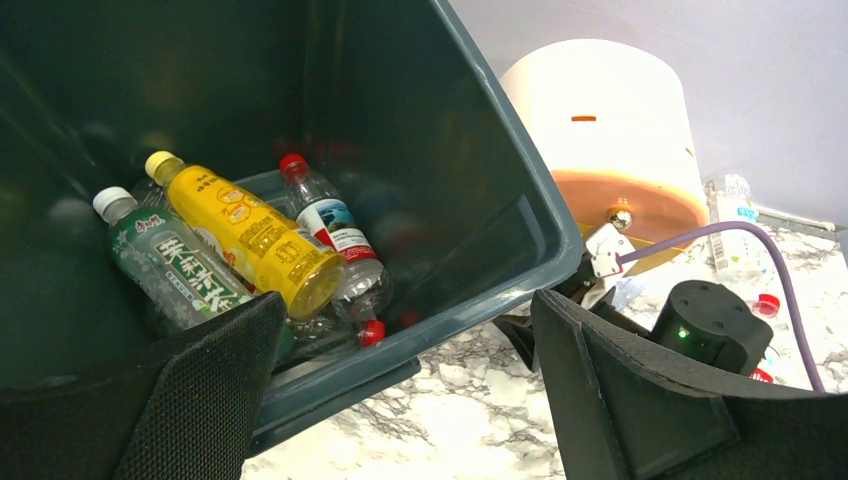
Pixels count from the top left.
Query: In image coordinates where x increases rightward, what sign, positive or negative, does the horizontal displacement from the marble to the yellow bottle seen at (260, 240) have? Answer in JSON.
Result: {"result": "negative"}
Query: Would nudging the marble a little to the left in the camera's view make the gap between the marble and the gripper larger or smaller? Answer in JSON.
Result: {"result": "smaller"}
Query: Suppose a robot must pull the yellow bottle seen at (260, 240), not push it, so it ends up further off-centre in the image. Which side of the yellow bottle seen at (260, 240) should the gripper hold, left or right? Answer in JSON.
Result: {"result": "left"}
Query: Does a band rising from the image's bottom edge touch the marble before it touches the yellow bottle seen at (260, 240)? Answer in JSON.
Result: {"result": "yes"}
Query: Using top-left origin pixel coordinates, which of the marble or the yellow bottle seen at (260, 240) has the minimum vertical coordinate? Answer in JSON.
Result: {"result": "the yellow bottle"}
